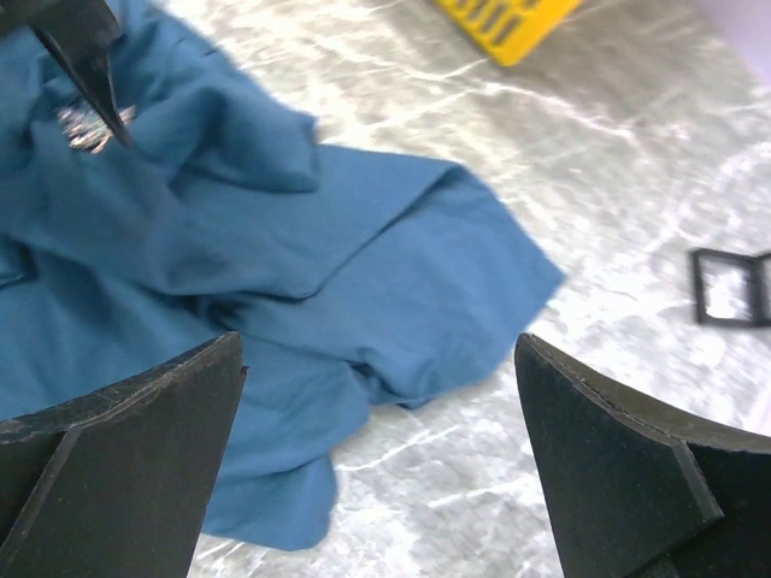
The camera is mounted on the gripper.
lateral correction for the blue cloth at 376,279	Left 0.9 cm
